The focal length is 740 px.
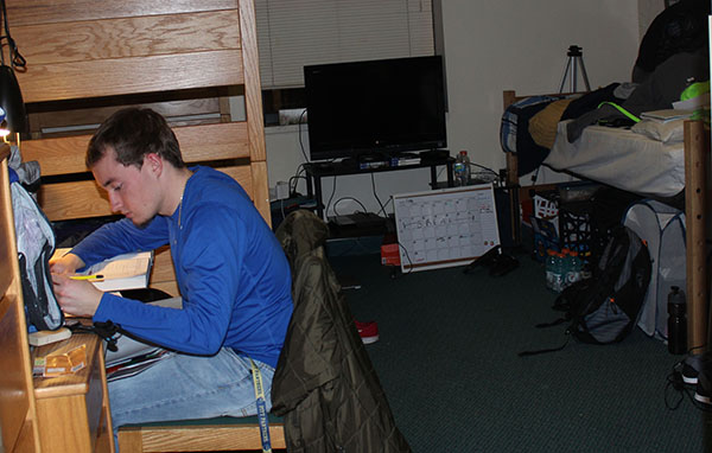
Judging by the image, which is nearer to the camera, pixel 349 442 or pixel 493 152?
pixel 349 442

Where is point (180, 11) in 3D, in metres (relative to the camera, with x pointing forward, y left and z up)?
(2.44, 0.57, 0.71)

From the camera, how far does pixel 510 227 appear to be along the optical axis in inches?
190

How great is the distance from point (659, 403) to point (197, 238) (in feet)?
5.93

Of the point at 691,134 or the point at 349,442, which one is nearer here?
the point at 349,442

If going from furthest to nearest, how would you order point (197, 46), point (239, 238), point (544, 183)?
point (544, 183), point (197, 46), point (239, 238)

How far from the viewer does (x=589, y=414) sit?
2539 millimetres

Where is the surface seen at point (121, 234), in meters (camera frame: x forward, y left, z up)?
(2.21, 0.70, -0.02)

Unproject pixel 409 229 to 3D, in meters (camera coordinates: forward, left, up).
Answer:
(4.47, -0.32, -0.02)

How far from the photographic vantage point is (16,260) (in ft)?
4.26

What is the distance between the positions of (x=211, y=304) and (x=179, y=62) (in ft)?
3.92

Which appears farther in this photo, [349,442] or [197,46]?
[197,46]

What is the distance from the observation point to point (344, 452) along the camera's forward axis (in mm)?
1634

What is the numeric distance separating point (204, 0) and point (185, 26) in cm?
11

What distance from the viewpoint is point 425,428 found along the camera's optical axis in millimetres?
2541

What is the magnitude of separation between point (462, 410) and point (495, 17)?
3.39 m

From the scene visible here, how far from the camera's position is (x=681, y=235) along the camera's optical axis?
120 inches

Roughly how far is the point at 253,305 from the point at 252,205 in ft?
0.77

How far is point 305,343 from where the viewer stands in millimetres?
1608

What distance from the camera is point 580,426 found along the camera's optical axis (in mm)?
2463

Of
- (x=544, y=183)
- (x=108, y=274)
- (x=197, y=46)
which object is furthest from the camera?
(x=544, y=183)

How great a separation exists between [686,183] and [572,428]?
3.35 feet

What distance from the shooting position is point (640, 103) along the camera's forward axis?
12.5 feet
